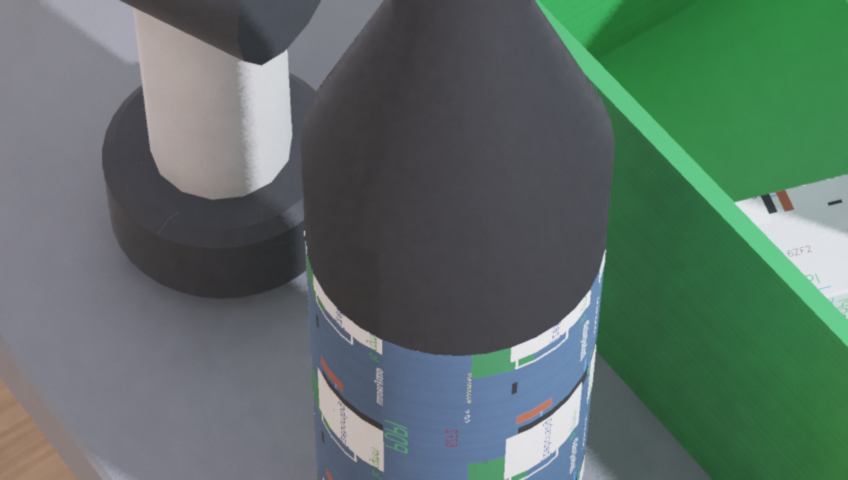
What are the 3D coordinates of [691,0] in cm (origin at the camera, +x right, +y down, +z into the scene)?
(9.0, -8.1, 93.1)

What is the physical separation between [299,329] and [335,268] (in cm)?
19.2

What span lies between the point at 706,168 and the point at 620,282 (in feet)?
0.304

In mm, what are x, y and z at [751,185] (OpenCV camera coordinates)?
(105, -18, 890)

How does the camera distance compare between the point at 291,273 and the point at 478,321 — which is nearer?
the point at 478,321

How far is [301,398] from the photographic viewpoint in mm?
846

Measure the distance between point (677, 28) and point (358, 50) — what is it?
0.304 m

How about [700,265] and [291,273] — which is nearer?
[700,265]

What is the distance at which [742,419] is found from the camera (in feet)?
2.593

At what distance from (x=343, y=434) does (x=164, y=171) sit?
5.89 inches

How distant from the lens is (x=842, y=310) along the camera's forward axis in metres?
0.832

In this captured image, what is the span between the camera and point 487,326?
667 mm

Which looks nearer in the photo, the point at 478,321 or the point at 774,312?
the point at 478,321

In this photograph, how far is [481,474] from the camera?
2.373 ft

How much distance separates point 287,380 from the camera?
850mm

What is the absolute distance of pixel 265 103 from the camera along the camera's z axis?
0.819 metres

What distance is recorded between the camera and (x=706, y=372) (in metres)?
0.795

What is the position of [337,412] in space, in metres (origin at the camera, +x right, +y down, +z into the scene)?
(-0.023, 0.045, 0.726)

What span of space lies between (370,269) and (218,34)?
0.420 ft

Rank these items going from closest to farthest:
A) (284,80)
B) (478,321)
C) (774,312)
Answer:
(478,321) → (774,312) → (284,80)

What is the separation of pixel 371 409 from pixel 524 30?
0.129 m

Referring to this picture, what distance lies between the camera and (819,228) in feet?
2.746

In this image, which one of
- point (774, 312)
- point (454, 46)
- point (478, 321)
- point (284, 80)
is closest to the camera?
point (454, 46)
